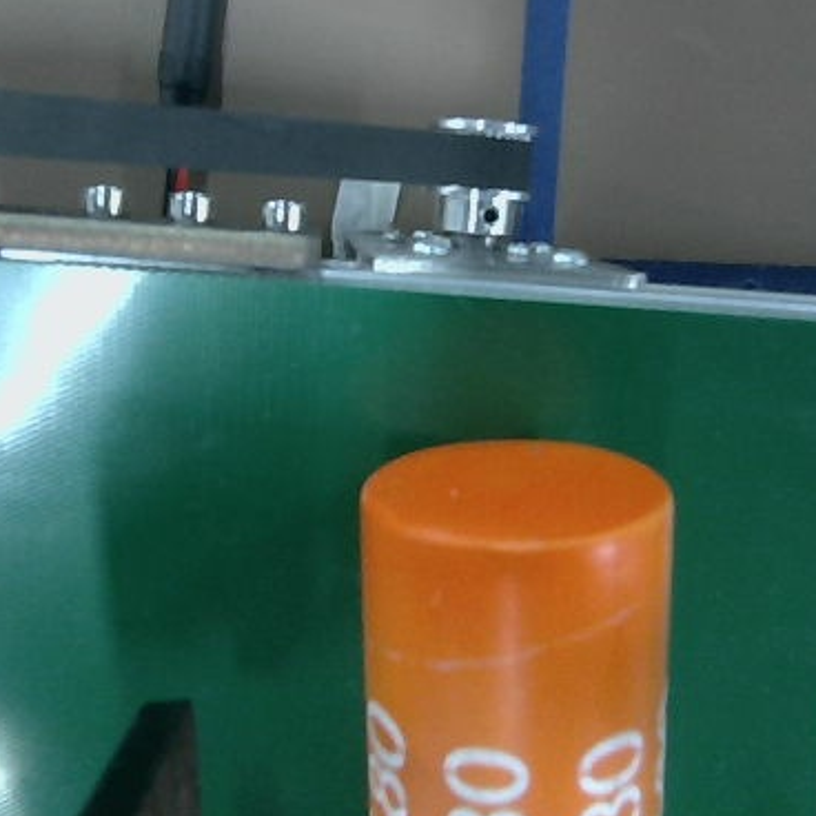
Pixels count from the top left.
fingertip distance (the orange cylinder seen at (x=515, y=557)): 0.044 metres
